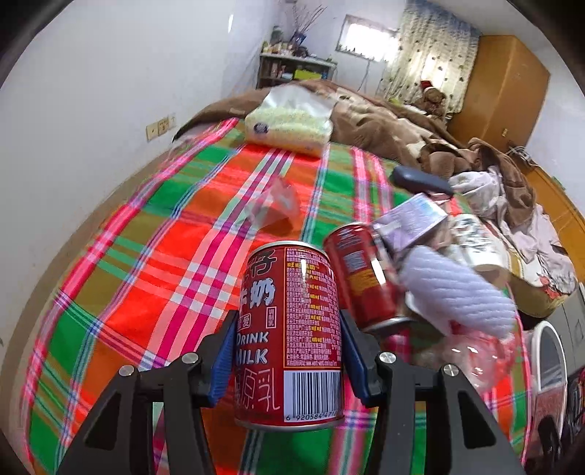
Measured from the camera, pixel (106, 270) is 15 centimetres away.
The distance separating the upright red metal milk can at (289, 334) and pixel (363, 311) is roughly 6 centimetres.
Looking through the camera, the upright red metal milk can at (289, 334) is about 9 centimetres away.
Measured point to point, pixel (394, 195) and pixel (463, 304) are 23 centimetres apart.
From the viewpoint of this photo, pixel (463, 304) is 11 centimetres away.
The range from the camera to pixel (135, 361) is 11 centimetres.
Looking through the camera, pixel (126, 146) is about 77 centimetres away.
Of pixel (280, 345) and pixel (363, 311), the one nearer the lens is pixel (280, 345).
